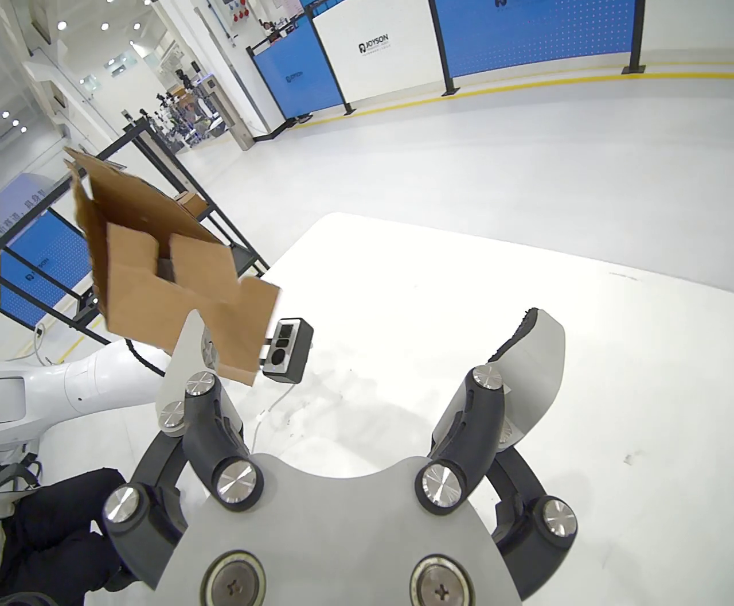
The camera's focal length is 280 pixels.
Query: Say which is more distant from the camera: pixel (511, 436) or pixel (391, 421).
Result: pixel (391, 421)
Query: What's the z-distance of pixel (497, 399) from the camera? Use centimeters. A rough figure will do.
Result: 8
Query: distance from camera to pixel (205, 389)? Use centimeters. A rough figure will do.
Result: 9
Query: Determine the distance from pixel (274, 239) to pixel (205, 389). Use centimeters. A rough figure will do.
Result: 230
